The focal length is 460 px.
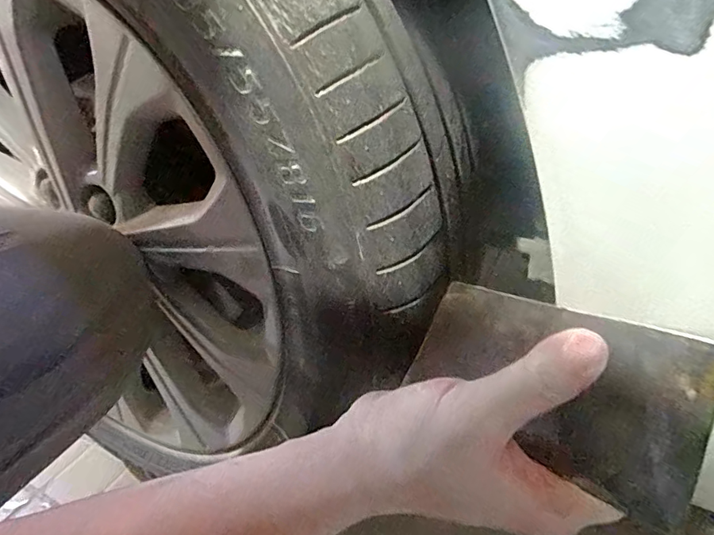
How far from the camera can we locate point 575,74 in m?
0.140

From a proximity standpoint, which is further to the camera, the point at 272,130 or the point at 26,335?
the point at 26,335

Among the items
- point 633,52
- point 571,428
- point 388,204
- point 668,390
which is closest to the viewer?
point 633,52

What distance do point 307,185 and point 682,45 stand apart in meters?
0.152

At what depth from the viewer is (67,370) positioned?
0.270 m

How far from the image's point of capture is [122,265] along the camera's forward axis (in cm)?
29.2

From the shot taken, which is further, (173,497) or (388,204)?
(388,204)

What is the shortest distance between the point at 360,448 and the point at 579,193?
0.137 meters

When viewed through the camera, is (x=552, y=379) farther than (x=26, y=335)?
No

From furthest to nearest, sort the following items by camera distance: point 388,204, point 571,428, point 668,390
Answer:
point 388,204, point 571,428, point 668,390

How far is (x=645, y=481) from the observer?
18.4 cm

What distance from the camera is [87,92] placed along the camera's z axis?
333 mm

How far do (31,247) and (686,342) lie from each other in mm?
326

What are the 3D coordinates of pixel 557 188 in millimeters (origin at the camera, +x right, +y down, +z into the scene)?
(71, -28, 166)

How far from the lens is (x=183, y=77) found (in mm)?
235

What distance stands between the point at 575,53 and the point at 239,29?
144 mm

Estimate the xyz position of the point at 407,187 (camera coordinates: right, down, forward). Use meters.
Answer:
(0.026, -0.042, 0.239)

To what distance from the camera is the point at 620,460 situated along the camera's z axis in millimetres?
190

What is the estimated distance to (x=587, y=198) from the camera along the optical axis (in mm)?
164

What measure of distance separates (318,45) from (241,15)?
0.037 m

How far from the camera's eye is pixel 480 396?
195mm

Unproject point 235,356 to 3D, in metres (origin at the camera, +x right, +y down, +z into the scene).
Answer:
(-0.092, 0.067, 0.345)

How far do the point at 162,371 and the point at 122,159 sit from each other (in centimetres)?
19.4
